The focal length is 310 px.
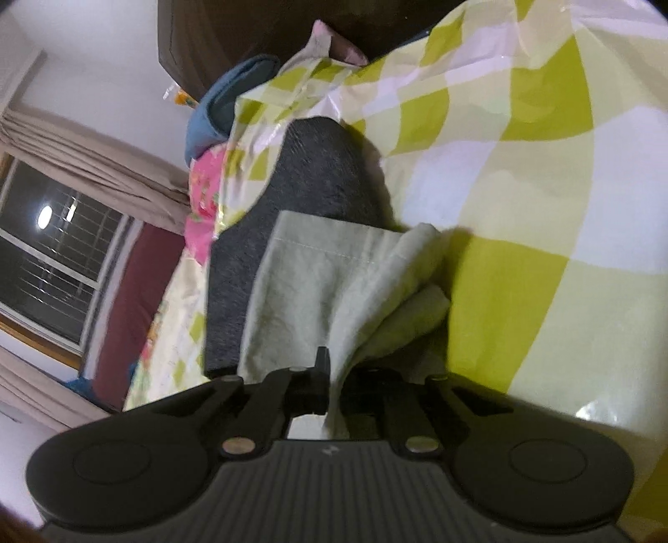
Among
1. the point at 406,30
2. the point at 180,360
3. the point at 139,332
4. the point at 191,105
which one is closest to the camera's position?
the point at 406,30

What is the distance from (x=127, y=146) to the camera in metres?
1.762

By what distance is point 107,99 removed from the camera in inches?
61.04

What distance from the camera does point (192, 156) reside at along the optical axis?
2.475ft

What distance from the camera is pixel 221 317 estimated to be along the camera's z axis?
10.97 inches

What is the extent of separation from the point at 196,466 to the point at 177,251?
7.305 feet

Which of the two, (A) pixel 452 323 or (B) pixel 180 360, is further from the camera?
(B) pixel 180 360

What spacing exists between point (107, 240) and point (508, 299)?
8.779 ft

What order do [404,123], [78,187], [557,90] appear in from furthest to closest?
1. [78,187]
2. [404,123]
3. [557,90]

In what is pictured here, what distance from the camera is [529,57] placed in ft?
0.360

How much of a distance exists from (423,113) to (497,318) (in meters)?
0.158

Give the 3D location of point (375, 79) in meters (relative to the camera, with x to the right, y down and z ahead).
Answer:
(0.045, -0.204, 0.264)

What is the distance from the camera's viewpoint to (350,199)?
200mm

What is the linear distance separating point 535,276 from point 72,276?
2.875 meters

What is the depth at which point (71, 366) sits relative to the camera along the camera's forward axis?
1892mm

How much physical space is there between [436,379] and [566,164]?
0.098 m

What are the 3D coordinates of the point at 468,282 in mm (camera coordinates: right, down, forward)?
(57, 1, 119)

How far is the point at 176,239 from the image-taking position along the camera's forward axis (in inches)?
77.77

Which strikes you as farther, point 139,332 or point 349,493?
point 139,332

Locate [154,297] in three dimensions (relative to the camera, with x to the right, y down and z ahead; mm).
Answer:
(-1272, 115, 1991)

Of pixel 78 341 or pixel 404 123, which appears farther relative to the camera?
pixel 78 341

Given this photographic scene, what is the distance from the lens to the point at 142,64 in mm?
1531

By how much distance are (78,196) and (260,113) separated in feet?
7.699
